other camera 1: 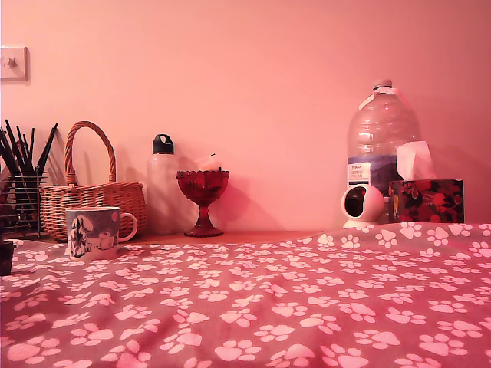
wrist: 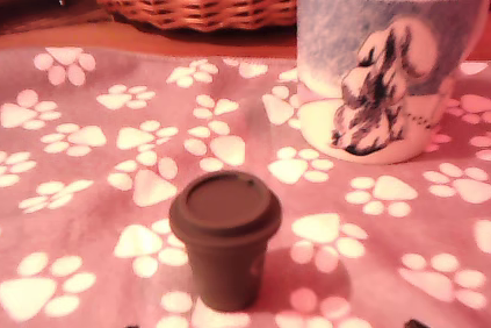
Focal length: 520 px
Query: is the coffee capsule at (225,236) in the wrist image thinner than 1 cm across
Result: No
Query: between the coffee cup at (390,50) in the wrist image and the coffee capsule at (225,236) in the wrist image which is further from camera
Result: The coffee cup
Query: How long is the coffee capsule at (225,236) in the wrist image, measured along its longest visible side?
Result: 4.6 cm
